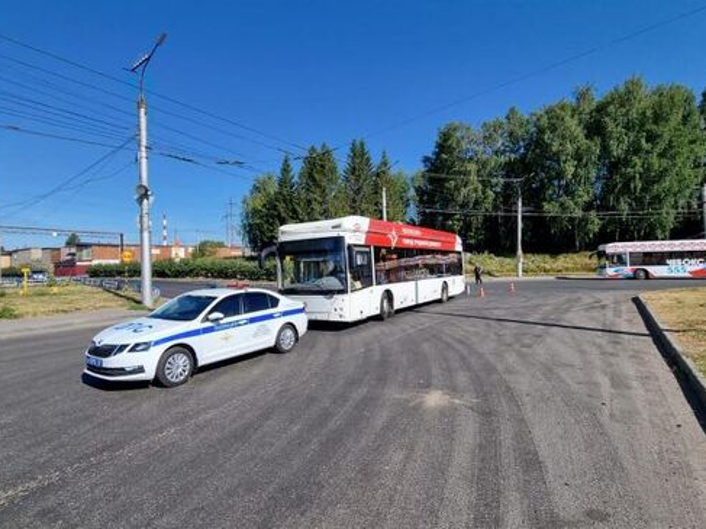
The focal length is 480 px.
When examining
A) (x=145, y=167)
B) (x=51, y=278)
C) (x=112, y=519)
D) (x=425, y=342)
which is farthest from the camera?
(x=51, y=278)

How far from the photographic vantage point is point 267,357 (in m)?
9.50

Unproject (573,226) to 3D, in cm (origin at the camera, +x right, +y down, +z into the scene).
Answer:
(2424, -417, 5560)

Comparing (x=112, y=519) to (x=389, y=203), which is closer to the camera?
(x=112, y=519)

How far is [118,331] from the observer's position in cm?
740

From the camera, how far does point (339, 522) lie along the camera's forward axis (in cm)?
350

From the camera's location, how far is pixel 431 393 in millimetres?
6814

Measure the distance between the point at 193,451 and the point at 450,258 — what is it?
1786 cm

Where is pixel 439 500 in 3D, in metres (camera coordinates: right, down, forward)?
(0.67, 1.84, 3.82)

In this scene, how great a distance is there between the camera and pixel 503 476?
4252 millimetres

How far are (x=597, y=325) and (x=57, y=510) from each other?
42.5ft

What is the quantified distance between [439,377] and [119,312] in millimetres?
15165

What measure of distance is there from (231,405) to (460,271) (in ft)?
59.5

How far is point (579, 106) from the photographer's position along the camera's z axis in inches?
2298

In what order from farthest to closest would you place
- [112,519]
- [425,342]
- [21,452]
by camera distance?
[425,342] > [21,452] > [112,519]

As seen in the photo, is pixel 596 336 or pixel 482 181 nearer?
pixel 596 336

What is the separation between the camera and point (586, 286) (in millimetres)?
30290

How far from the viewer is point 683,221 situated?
55662mm

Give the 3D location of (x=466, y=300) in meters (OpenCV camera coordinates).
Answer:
(4.86, 1.58, 21.44)

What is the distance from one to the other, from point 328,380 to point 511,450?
3335 millimetres

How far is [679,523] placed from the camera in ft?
11.7

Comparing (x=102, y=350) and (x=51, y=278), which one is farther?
(x=51, y=278)

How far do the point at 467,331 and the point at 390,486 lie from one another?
8.80 meters
